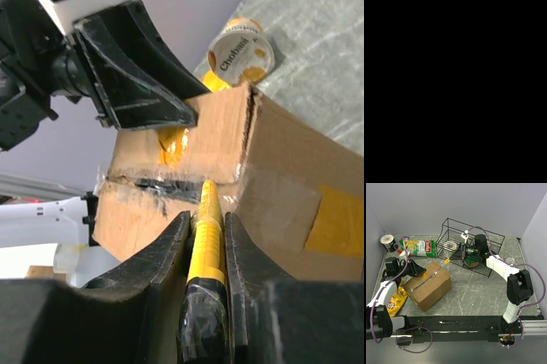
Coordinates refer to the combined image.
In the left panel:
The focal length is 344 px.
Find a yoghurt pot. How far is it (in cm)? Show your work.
Pixel: (239, 53)
Opposite edges: (222, 80), (263, 32)
Size in the image = sqrt((263 - 222)**2 + (80 - 32)**2) = 63 px
Physical size ~ 9.3 cm
Depth = focal length * physical size / size in the image = 344 * 9.3 / 63 = 50.8 cm
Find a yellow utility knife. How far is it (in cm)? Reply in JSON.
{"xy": [209, 232], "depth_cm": 11.7}
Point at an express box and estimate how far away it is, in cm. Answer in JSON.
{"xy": [283, 170], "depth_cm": 24.6}
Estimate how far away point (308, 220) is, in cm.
26.5
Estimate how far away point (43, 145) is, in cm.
77.1
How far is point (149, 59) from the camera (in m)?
0.317
